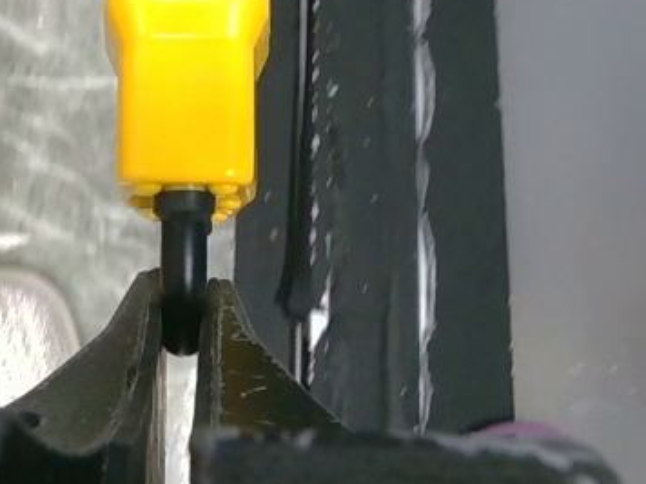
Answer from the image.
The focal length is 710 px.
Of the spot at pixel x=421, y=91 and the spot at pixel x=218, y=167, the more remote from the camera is the spot at pixel x=421, y=91.
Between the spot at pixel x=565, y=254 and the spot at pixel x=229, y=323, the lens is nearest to the spot at pixel x=229, y=323.
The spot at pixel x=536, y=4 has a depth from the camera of 0.45 m.
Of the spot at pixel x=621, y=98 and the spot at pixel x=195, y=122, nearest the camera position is the spot at pixel x=195, y=122.
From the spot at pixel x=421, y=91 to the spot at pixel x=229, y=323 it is 0.32 m.
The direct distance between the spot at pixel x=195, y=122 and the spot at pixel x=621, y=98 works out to 0.41 m.
